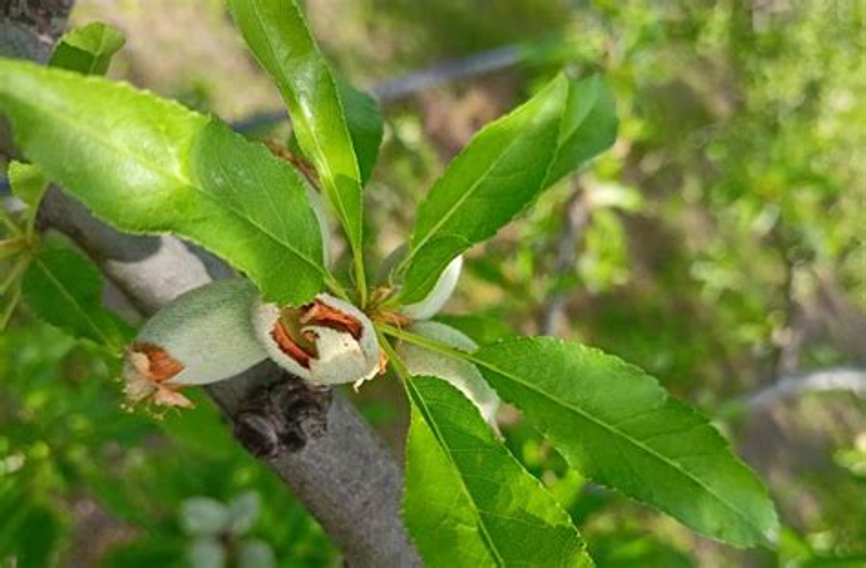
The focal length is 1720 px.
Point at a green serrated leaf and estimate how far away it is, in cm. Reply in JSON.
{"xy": [631, 437], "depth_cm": 27.7}
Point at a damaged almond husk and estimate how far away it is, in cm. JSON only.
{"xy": [192, 344], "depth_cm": 26.5}
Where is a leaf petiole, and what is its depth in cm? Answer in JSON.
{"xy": [428, 344], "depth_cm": 28.2}
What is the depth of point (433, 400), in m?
0.27
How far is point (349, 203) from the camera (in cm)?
27.1
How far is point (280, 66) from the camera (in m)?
0.26
